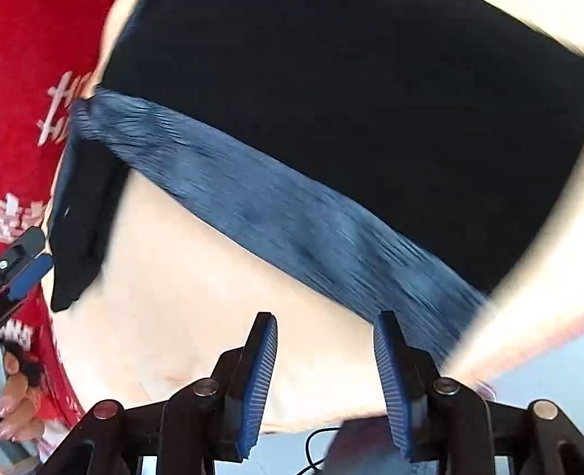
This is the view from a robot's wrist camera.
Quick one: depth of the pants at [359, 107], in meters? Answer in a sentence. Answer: The z-distance from the camera to the pants at [359, 107] is 0.152 m.
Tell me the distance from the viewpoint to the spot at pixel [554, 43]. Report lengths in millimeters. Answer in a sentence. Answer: The depth of the spot at pixel [554, 43] is 104 mm.
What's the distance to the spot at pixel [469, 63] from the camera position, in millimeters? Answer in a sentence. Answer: From where the picture was taken, the spot at pixel [469, 63] is about 125 mm away.
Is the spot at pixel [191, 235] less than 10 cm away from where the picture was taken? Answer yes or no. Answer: no
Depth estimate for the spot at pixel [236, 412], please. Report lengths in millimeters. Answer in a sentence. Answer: The camera is separated from the spot at pixel [236, 412] by 71 mm.
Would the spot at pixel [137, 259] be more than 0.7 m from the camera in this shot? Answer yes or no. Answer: no
